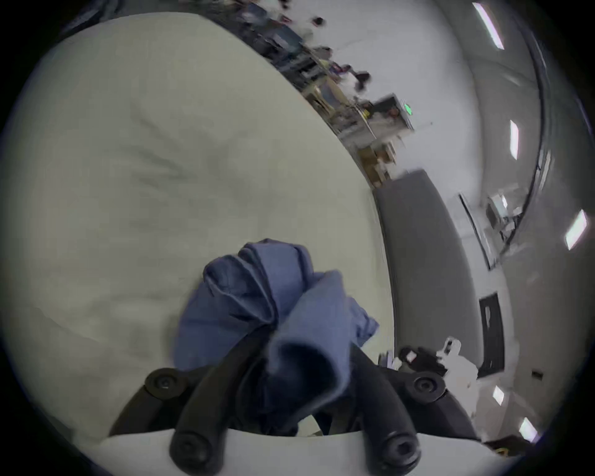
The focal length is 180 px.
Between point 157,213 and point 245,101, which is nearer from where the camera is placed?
point 157,213

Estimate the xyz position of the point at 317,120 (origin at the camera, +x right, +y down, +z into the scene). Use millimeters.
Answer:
(119, -711, 896)

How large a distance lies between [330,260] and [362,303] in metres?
0.24

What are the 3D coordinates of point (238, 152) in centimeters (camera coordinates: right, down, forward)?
(-12.5, -18.0, 32.8)

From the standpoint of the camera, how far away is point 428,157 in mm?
5319

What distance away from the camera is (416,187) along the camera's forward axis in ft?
3.55

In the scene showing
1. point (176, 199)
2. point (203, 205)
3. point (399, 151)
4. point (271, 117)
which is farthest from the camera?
point (399, 151)

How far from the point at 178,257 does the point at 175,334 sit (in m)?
0.10

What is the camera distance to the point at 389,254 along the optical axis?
1.02 metres

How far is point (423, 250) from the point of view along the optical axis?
86.5 centimetres

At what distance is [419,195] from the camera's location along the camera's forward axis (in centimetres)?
103.9

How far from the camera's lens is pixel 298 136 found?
1.921 feet

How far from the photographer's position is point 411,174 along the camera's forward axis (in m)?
1.17

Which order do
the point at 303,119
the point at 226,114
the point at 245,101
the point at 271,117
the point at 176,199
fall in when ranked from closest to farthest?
the point at 176,199
the point at 226,114
the point at 245,101
the point at 271,117
the point at 303,119

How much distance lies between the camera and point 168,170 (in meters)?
0.20

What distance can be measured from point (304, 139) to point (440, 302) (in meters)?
1.00

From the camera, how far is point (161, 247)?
0.18m

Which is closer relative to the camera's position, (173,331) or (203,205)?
(173,331)

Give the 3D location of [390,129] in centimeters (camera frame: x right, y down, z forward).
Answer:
(337.8, -397.3, 502.8)

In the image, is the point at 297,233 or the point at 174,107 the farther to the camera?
the point at 297,233

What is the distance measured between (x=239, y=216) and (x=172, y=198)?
0.390 feet

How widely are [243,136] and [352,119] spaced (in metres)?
3.48

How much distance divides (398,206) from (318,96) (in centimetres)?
208.9
